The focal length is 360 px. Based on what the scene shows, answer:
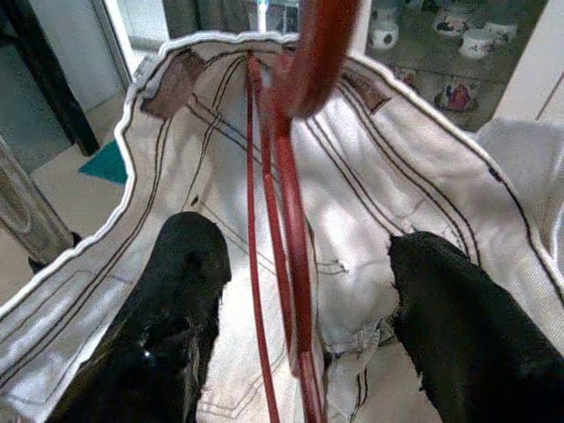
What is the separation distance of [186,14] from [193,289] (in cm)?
103.5

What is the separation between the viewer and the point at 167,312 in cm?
6.3

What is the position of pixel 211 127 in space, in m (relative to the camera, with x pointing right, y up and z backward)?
(-0.034, 0.039, -0.169)

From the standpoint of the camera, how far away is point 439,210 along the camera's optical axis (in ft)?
0.500

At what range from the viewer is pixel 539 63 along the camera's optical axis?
22.19 inches

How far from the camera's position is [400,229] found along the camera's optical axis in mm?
165

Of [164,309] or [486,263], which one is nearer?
[164,309]

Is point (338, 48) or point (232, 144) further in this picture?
point (232, 144)

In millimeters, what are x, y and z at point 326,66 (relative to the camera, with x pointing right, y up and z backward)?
(9, 28, -70)

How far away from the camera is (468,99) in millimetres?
671

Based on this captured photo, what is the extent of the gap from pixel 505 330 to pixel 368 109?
102 mm

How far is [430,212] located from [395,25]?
0.639 meters

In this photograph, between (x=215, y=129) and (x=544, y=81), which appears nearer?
(x=215, y=129)

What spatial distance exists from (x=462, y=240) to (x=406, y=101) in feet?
0.198

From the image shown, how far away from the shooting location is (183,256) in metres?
0.075

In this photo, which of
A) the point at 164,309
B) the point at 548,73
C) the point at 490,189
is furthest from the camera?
the point at 548,73

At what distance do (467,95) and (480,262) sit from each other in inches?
25.28

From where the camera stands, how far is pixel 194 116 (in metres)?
0.160

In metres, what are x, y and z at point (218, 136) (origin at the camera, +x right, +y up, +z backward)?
(-0.031, 0.035, -0.173)

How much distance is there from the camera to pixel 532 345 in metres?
0.060

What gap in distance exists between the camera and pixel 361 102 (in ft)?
0.475

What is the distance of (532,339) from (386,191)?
0.351 feet

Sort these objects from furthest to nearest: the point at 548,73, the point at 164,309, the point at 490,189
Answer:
the point at 548,73
the point at 490,189
the point at 164,309
